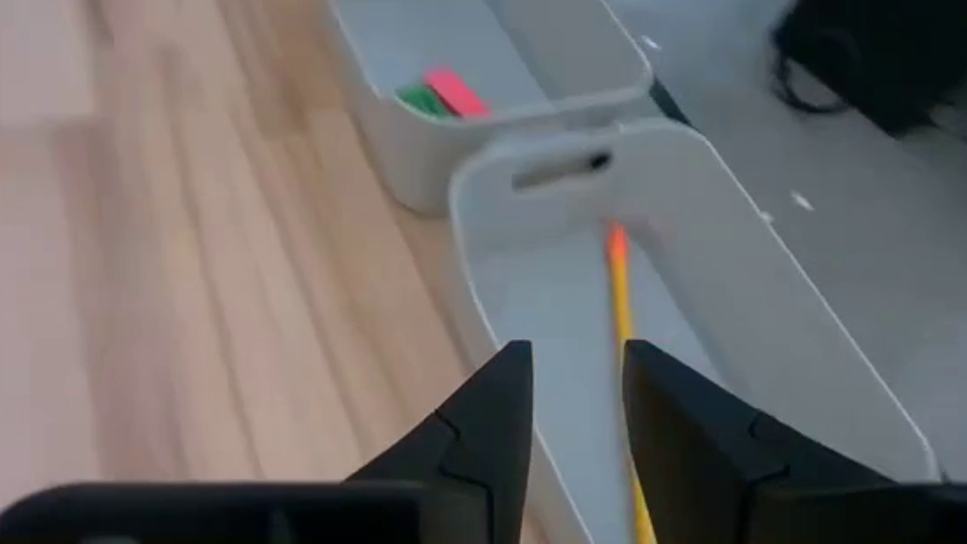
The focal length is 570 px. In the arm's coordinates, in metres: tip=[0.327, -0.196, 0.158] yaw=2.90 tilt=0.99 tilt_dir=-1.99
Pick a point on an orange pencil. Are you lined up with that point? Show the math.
Orange pencil: pixel (623, 324)
Where the gripper would land if lowered vertically: (459, 523)
Offset right in the picture ≈ 0.076 m
Offset up in the picture ≈ 0.097 m
Picture right, in the arm's axes = (cos(yaw), sin(yaw)) = (cos(2.90), sin(2.90)) = (-0.971, 0.239)
Picture up, in the arm's axes = (-sin(yaw), cos(yaw)) = (-0.239, -0.971)
Move = offset right × picture right + offset up × picture up = 0.076 × (-0.971, 0.239) + 0.097 × (-0.239, -0.971) = (-0.097, -0.076) m
Target = tip + move = (0.327, -0.196) + (-0.097, -0.076) = (0.230, -0.272) m
Length of the move = √((-0.097)² + (-0.076)²) = 0.123 m
Lined up (within 0.02 m)? 0.123 ≥ 0.02, so no
